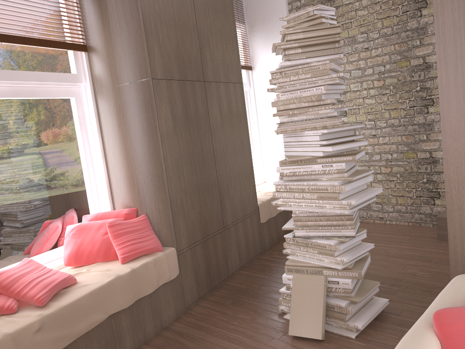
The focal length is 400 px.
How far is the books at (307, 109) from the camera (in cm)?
278.3
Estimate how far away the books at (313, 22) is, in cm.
269.1
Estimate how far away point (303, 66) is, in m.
2.741
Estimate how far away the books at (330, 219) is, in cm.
282.5
